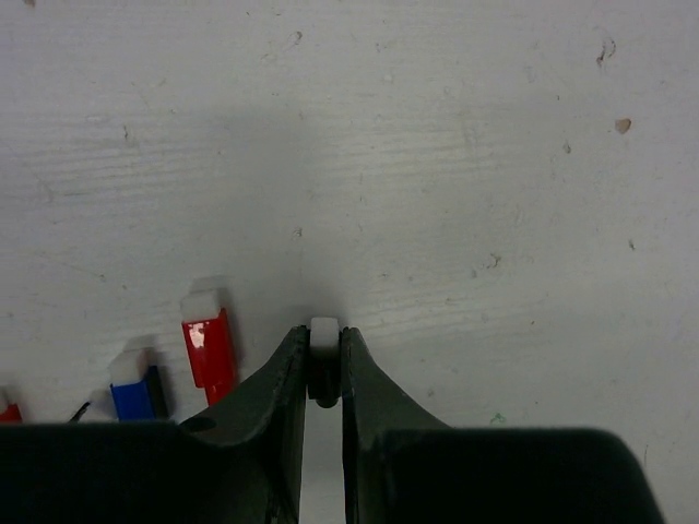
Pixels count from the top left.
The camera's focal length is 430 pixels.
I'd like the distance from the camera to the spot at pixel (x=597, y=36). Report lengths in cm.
Maybe 14.9 cm.

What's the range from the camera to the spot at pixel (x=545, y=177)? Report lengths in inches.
The depth is 6.2 in.

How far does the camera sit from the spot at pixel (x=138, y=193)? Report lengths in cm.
Maybe 13.6 cm.

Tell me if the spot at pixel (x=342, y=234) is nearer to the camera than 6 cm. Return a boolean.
false

